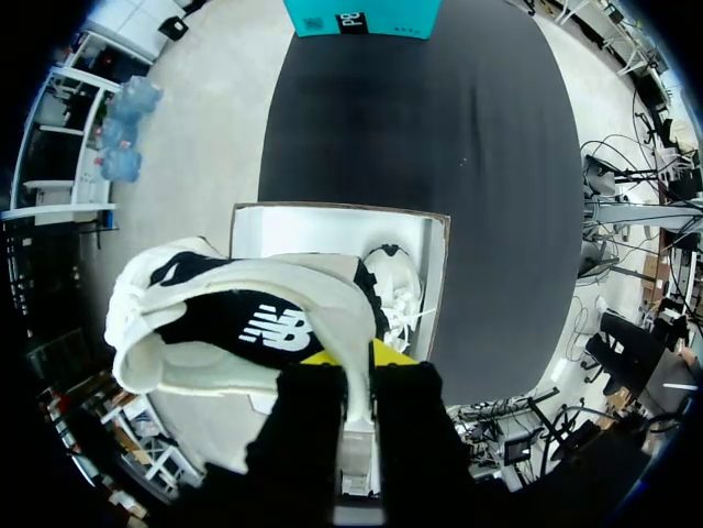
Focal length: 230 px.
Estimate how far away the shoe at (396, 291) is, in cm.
33.7
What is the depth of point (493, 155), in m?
0.341
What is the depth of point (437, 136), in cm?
34.5
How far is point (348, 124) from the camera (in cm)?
35.2
